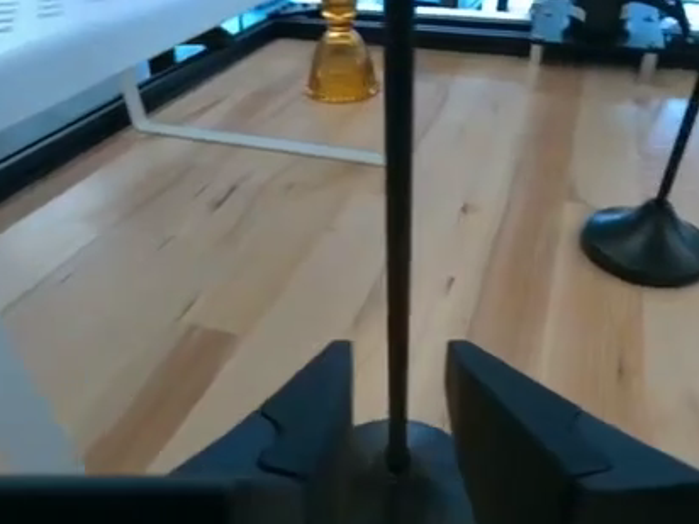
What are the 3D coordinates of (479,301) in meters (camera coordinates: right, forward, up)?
(0.069, 0.289, -0.021)

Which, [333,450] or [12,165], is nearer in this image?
[333,450]

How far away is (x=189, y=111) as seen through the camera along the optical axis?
52.8cm

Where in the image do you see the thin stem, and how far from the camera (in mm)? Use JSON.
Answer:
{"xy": [399, 217], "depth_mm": 121}

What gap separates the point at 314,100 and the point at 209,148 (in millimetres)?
129

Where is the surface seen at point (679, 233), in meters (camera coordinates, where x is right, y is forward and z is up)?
(0.182, 0.300, 0.016)

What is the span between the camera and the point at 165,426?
232 mm

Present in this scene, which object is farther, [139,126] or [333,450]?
[139,126]

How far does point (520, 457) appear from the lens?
71 mm

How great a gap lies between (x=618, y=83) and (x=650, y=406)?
416mm

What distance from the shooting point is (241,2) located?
0.187 meters

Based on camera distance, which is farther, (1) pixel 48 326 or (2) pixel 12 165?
(2) pixel 12 165

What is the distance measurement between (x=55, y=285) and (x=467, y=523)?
0.848 feet

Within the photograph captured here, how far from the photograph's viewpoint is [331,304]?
291 millimetres

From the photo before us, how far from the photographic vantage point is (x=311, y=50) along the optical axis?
67.3cm

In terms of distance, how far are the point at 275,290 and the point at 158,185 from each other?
163mm

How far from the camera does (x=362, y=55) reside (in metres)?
0.527

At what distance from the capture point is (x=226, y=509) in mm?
35
